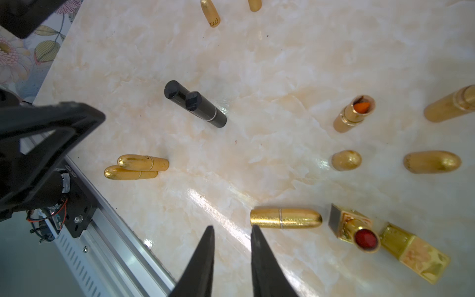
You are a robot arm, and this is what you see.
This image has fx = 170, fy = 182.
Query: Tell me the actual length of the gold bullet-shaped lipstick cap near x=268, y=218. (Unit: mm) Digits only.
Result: 71
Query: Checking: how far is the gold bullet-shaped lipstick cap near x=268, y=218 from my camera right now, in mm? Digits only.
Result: 174
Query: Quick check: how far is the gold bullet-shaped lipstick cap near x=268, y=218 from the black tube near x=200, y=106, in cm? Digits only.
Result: 13.0
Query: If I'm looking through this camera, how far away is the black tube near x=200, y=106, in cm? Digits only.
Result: 17.3
